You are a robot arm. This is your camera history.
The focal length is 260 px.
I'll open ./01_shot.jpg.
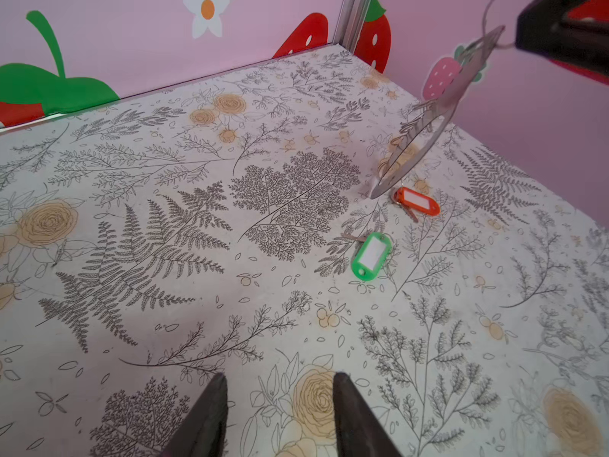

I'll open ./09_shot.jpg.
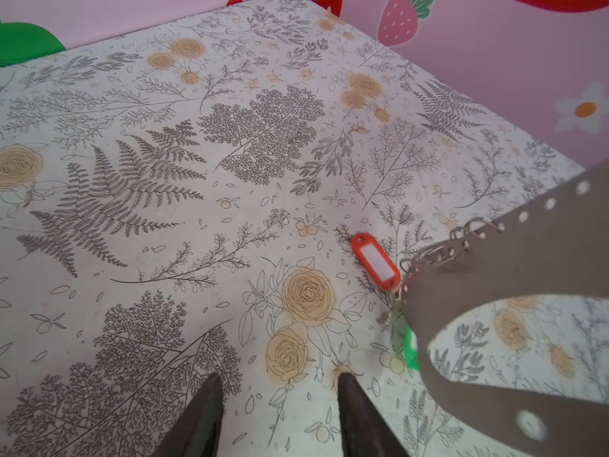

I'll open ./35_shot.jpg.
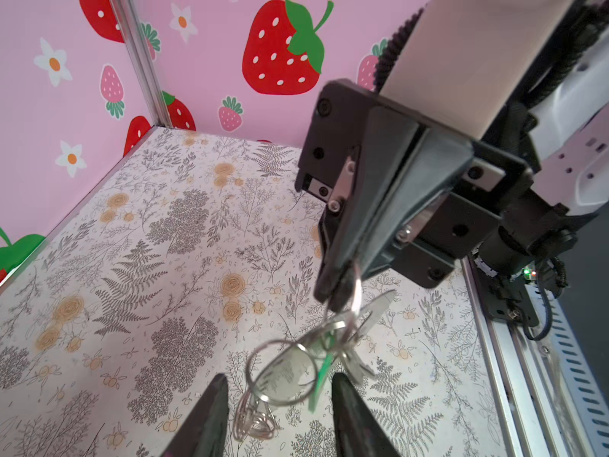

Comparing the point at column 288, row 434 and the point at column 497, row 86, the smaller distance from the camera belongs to the point at column 497, row 86.
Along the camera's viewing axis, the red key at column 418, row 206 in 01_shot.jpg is 0.276 metres out.
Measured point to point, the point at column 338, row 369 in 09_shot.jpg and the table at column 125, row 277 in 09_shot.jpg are 0.150 metres apart.
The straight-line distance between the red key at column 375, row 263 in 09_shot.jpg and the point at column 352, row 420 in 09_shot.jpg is 0.143 metres.
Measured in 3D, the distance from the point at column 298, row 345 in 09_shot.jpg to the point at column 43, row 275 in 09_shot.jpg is 0.167 metres.
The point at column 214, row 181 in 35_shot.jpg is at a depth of 0.539 metres.
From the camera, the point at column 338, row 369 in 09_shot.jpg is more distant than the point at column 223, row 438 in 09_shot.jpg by 0.033 metres.
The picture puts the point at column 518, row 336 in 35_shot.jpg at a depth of 0.394 metres.
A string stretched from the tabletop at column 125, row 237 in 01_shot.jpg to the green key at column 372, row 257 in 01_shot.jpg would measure 0.204 metres.
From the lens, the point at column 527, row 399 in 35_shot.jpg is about 0.342 metres away.
